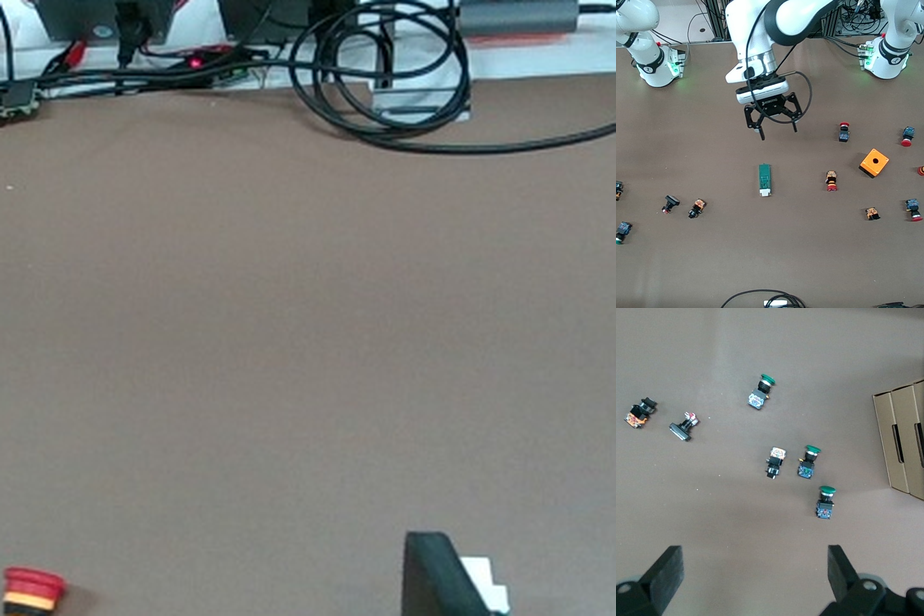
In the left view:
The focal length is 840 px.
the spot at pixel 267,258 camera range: 64 cm
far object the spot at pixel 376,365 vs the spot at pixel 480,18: the spot at pixel 480,18
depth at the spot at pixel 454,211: 64 cm
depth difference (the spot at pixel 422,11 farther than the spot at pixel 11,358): 11 cm
